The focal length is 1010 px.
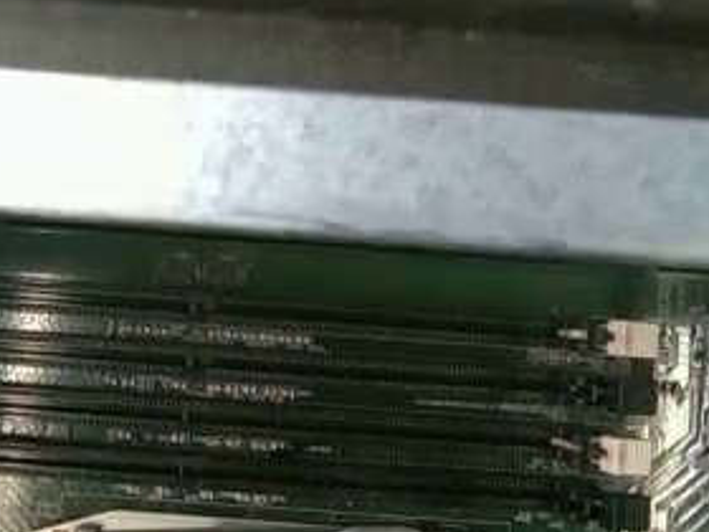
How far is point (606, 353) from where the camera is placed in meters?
0.186

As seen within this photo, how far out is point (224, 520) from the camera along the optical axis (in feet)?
0.625

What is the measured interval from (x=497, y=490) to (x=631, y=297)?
45 mm

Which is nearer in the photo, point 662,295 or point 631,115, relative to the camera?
point 631,115

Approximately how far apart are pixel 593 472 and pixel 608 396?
0.56 inches

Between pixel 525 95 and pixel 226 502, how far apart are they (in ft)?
0.516

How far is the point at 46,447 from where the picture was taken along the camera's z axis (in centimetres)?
18.8

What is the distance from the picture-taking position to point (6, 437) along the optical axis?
18.9cm

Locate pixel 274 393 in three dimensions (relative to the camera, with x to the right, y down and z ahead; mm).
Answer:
(-15, 24, 192)

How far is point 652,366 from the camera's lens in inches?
7.17

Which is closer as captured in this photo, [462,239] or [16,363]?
[462,239]

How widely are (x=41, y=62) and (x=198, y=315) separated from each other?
0.487 ft

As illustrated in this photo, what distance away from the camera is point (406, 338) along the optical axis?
0.633ft

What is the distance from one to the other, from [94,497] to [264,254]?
5.6 centimetres

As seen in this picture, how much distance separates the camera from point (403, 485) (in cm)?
19.2

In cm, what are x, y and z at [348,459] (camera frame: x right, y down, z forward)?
(-0.1, 3.7, 19.2)

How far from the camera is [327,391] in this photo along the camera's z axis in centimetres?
19.2

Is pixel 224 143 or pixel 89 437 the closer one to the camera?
pixel 224 143

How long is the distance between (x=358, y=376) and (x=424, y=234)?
0.486 ft

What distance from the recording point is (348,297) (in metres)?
0.193

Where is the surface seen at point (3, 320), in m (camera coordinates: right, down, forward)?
(-0.067, 0.010, 0.189)
